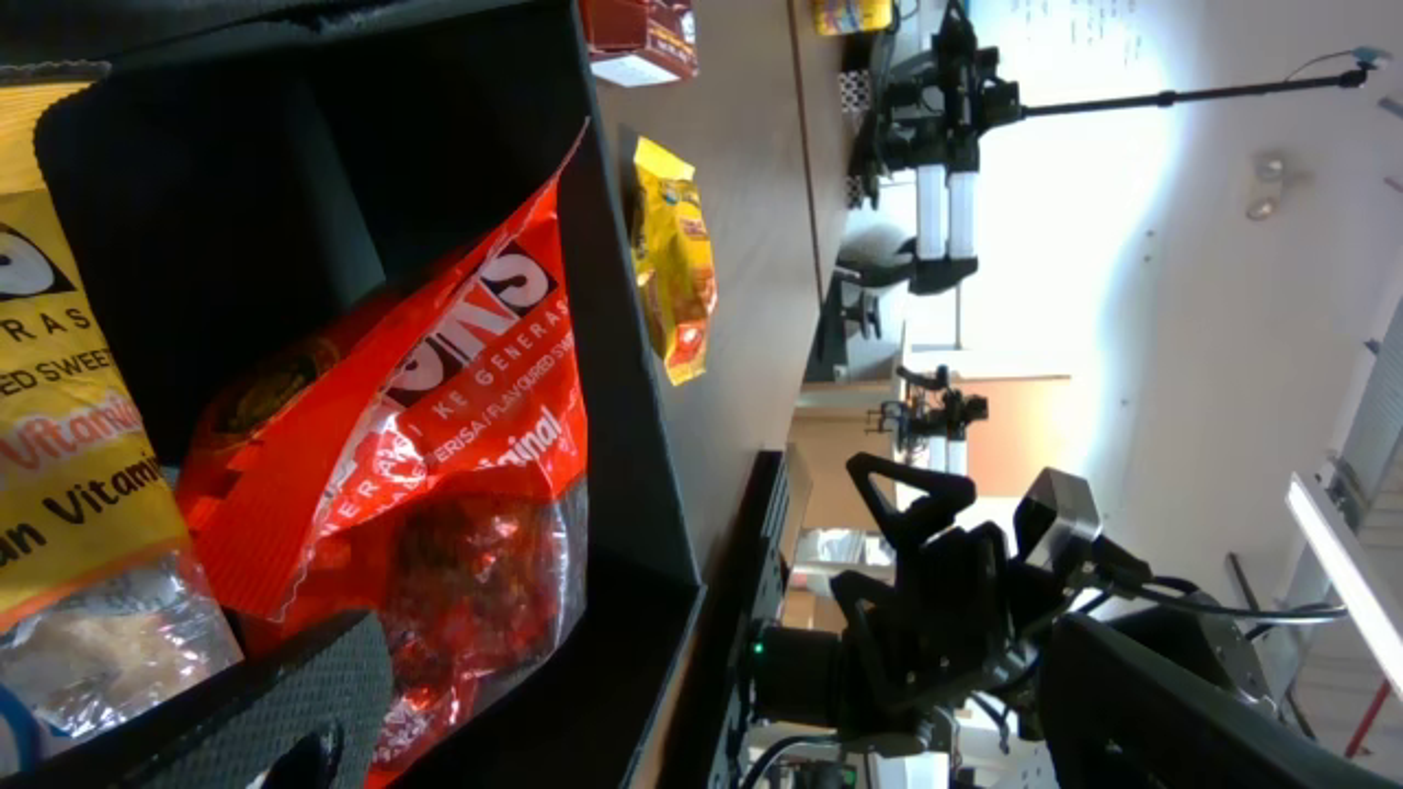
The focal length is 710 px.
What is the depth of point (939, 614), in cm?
35.9
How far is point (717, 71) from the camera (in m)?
0.509
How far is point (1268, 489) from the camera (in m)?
3.578
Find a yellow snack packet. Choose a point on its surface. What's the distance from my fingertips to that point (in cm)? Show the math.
Where the fingertips would meet: at (699, 647), depth ≈ 9.5 cm
Yellow snack packet: at (674, 266), depth ≈ 36.5 cm
Forward = object depth - fingertip depth = 36.5 - 9.5 = 27.0 cm
Right of the fingertips ≈ -1.6 cm
Down from the fingertips ≈ -10.0 cm
Straight-line distance = sqrt(forward^2 + right^2 + down^2) = sqrt(27.0^2 + (-1.6)^2 + (-10.0)^2) = 28.8 cm
